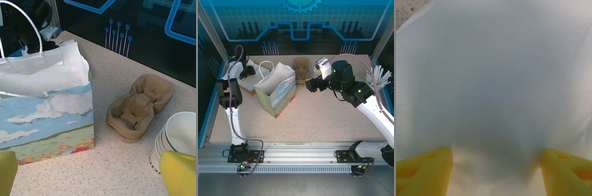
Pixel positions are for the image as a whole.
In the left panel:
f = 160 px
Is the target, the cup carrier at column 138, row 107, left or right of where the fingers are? right
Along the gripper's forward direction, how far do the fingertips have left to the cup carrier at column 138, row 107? about 12 inches
